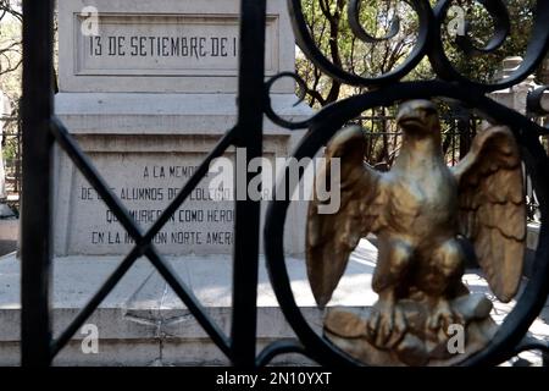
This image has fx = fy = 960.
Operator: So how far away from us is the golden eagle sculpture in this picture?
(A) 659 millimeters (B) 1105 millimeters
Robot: (B)
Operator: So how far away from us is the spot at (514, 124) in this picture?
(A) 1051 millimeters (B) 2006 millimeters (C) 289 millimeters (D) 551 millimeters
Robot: (A)
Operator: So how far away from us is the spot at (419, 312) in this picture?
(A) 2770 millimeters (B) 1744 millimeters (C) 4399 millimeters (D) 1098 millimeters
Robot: (D)
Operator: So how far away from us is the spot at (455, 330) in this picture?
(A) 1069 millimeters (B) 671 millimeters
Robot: (A)
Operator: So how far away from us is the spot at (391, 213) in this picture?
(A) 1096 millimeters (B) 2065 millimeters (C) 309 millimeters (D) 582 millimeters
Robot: (A)
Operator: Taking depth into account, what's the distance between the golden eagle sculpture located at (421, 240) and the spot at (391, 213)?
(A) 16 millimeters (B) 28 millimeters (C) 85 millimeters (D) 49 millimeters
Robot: (D)
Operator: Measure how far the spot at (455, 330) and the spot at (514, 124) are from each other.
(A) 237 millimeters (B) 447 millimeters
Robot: (A)
